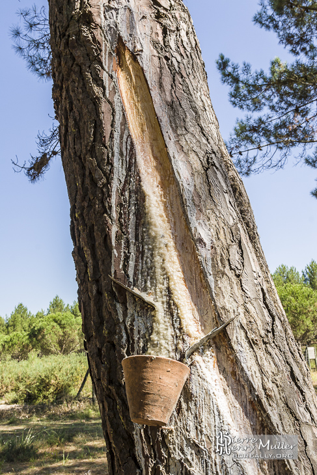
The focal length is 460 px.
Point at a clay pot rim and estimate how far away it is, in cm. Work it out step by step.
Position in the image: (155, 358)
Edges: (124, 358), (189, 366)
Apparent span = sqrt((189 - 124)^2 + (366 - 358)^2) = 65 px
True span: about 13.5 cm
Distance = focal length * true span / apparent span = 460 * 13.5 / 65 = 95.5 cm
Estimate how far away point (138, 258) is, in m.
1.096
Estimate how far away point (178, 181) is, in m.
1.135
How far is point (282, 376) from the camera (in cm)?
103.9
